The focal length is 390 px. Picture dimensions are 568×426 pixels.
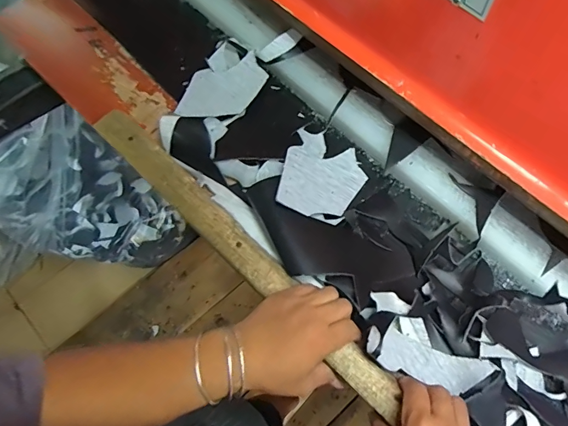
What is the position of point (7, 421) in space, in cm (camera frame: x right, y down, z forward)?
(-18.9, 14.4, 30.2)

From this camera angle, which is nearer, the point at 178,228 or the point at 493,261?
the point at 493,261

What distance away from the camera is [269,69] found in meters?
0.581

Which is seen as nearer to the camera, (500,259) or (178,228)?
(500,259)

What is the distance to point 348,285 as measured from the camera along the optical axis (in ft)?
1.446

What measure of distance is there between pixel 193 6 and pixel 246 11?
0.120 meters

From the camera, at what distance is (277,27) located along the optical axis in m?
0.573

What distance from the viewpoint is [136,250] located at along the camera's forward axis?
1255mm

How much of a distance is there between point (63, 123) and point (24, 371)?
71.5 cm

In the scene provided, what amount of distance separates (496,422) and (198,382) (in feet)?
0.977

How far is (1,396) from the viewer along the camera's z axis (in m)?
0.309

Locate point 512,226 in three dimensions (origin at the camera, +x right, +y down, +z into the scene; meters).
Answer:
(0.278, 0.016, 0.450)

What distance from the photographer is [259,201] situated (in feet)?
1.566

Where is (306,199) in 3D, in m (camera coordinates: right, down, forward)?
(0.029, -0.017, 0.476)

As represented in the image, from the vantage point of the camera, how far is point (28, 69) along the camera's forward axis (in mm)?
636

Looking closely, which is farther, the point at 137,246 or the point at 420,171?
the point at 137,246

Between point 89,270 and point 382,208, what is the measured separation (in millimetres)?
1350

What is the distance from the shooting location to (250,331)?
0.376 m

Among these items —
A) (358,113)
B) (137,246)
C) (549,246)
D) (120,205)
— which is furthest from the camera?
(137,246)

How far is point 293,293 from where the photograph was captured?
0.404 metres

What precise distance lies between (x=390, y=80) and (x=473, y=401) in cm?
36.3

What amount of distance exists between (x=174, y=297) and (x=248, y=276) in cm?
100.5

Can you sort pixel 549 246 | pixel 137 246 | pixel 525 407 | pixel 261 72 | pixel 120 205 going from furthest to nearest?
pixel 137 246 → pixel 120 205 → pixel 261 72 → pixel 549 246 → pixel 525 407
